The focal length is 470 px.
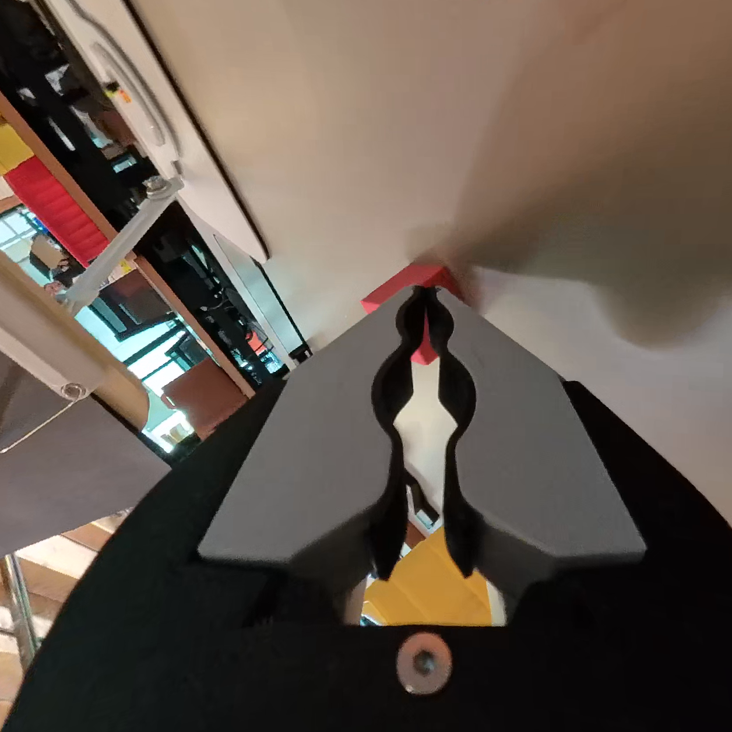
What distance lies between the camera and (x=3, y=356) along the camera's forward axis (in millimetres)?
290

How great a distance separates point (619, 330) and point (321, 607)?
0.09m

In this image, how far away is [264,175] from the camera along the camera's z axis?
24.3cm

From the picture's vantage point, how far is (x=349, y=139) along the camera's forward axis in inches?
6.01

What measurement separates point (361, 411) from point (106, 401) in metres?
0.29

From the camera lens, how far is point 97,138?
11.179 ft

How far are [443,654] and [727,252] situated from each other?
0.258 feet

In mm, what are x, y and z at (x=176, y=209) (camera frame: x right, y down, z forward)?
(-727, -630, 1959)

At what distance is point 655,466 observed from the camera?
7.3cm

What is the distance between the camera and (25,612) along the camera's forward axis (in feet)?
13.85

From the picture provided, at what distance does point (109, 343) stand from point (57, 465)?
4616mm

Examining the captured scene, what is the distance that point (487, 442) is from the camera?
0.265 feet

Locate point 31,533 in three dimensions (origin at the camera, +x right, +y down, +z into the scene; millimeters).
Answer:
(-245, 123, 401)

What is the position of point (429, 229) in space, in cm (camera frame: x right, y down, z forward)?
(2.2, -4.5, 14.9)

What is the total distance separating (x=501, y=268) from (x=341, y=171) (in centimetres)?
7.6

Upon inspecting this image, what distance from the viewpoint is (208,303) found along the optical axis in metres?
1.83

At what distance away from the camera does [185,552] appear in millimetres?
71
